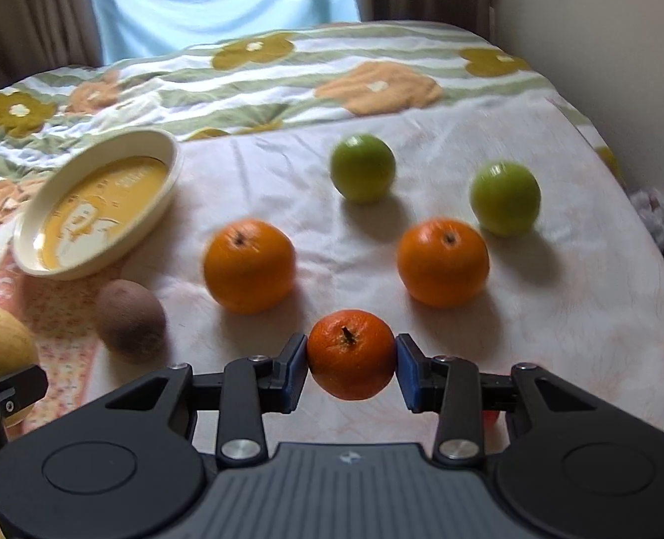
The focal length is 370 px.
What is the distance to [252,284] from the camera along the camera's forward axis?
0.215 m

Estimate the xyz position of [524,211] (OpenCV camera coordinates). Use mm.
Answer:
(135, -40, 233)

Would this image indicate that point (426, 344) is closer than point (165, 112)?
Yes

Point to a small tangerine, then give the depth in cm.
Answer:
(351, 361), 12.3 cm

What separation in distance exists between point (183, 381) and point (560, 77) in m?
1.242

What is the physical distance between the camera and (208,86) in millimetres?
874

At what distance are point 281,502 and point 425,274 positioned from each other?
17.9 cm

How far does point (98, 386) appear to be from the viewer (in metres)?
0.213

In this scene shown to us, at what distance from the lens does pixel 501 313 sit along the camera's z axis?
22.3 centimetres

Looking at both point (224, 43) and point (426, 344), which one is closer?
point (426, 344)

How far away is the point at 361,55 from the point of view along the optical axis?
2.959ft

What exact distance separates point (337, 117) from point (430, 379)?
680mm

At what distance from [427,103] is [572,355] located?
0.693 metres

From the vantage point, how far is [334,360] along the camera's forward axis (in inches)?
4.92

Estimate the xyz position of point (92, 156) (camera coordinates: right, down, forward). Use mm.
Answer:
(-279, -127, 349)

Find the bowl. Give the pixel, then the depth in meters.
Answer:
(95, 207), 0.320 meters

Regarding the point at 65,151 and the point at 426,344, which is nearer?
the point at 426,344

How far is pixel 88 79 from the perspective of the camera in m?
1.057

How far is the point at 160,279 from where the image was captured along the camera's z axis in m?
0.265
